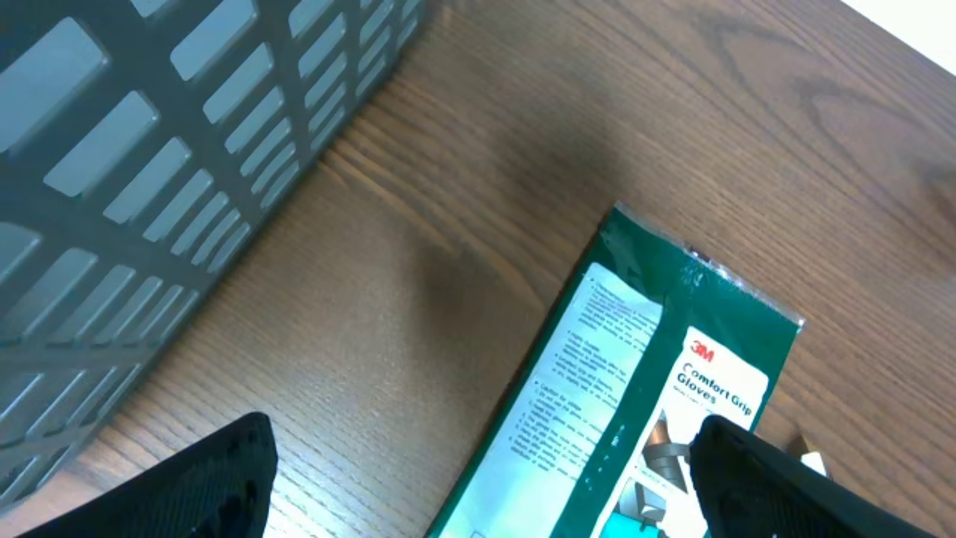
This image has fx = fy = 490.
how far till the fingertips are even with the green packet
Approx. 6.3 inches.
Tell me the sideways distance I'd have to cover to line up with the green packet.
From here, 4.1 inches right.
